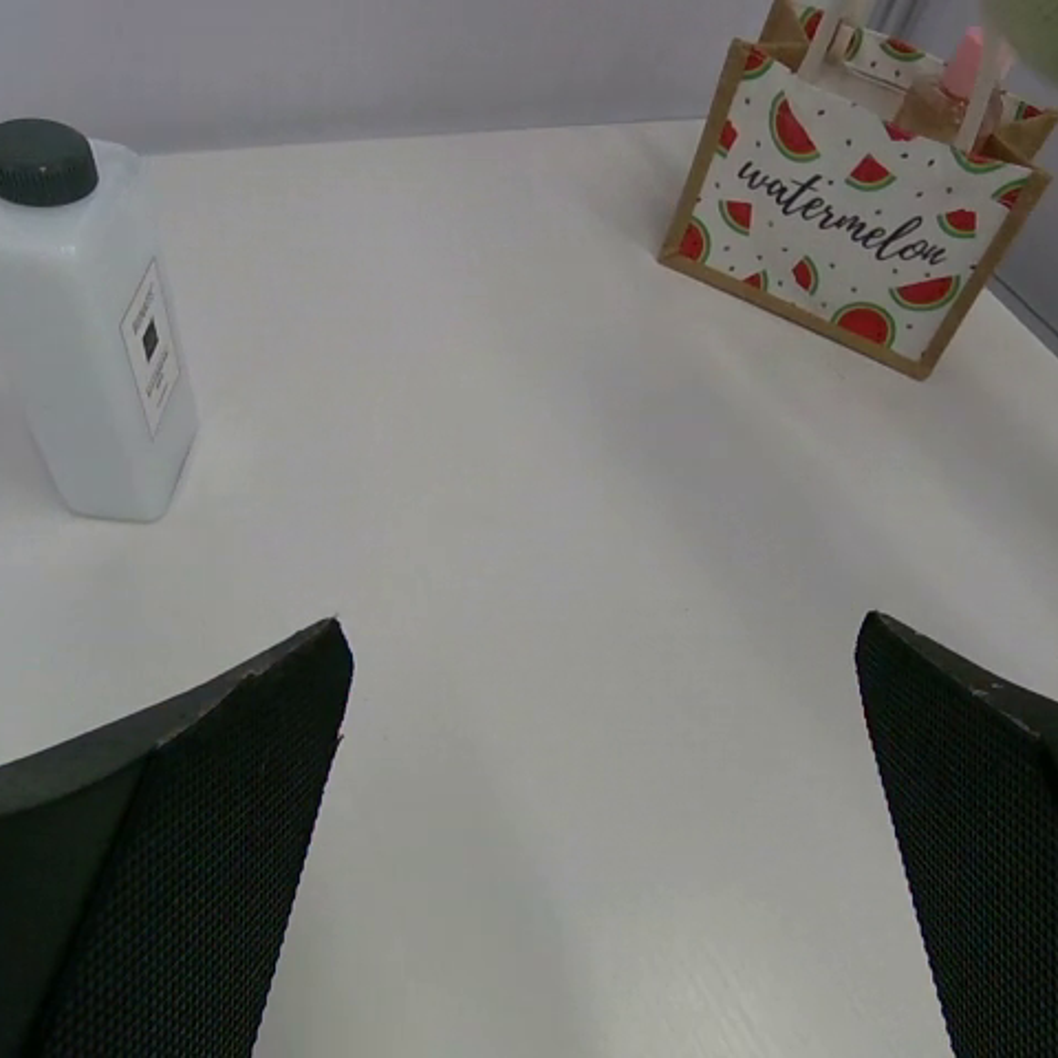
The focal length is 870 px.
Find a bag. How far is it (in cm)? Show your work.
Location: (865, 230)
Edge pixels: (715, 103), (1012, 237)
Apparent size = √((1012 - 715)² + (237 - 103)²) = 326 px
True size ≈ 20.2 cm
Depth = focal length × true size / apparent size = 870 × 20.2 / 326 = 53.9 cm
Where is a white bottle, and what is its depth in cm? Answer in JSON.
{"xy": [54, 243], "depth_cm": 28.4}
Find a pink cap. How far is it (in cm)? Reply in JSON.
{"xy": [959, 78], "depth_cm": 49.6}
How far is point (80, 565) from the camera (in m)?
0.382
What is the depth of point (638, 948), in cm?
34.2
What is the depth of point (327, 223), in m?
0.555
